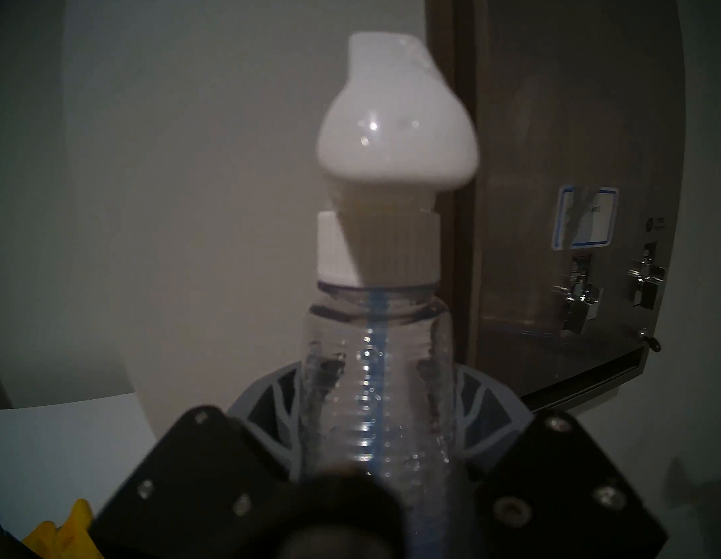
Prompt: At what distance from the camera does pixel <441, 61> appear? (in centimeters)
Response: About 24.0 centimeters.

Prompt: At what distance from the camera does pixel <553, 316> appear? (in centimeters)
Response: About 30.2 centimeters.

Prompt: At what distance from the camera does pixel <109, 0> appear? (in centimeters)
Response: About 17.2 centimeters.

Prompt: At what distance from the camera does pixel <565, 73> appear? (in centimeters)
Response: About 22.5 centimeters.

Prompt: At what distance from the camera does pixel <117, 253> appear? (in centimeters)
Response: About 23.3 centimeters.

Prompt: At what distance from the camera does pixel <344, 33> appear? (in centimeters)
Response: About 22.3 centimeters.

